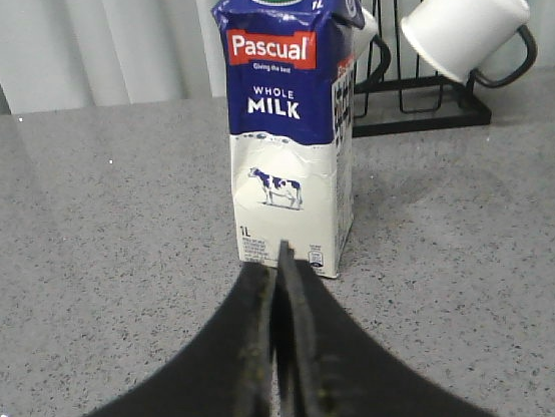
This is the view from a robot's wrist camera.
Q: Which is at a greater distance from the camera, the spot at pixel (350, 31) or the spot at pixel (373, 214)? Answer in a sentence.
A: When the spot at pixel (350, 31) and the spot at pixel (373, 214) are compared by camera distance, the farther is the spot at pixel (373, 214).
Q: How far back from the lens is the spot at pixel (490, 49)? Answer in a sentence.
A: Seen from the camera, the spot at pixel (490, 49) lies at a depth of 18.9 in.
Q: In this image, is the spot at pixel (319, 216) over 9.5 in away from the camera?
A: Yes
